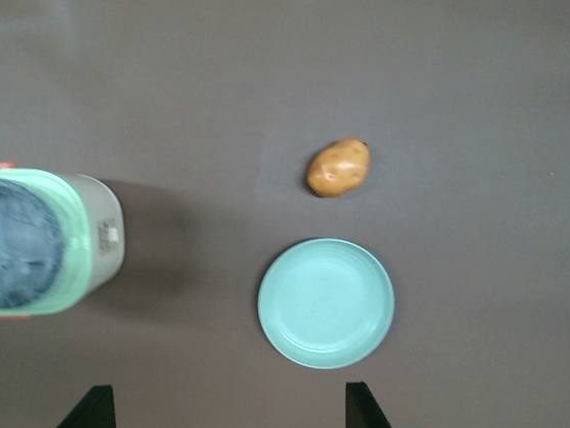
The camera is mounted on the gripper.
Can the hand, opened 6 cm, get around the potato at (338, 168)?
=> no
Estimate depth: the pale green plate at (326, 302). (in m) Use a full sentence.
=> The z-distance from the camera to the pale green plate at (326, 302) is 0.592 m.
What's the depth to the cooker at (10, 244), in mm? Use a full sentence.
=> Measured from the camera, the cooker at (10, 244) is 407 mm away.
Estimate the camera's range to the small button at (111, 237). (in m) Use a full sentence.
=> The distance between the lens and the small button at (111, 237) is 0.505 m.
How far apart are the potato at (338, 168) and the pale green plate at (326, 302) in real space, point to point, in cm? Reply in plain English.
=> Straight-line distance, the potato at (338, 168) to the pale green plate at (326, 302): 20.2 cm.
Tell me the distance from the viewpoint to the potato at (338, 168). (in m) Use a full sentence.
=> Looking through the camera, the potato at (338, 168) is about 0.522 m away.
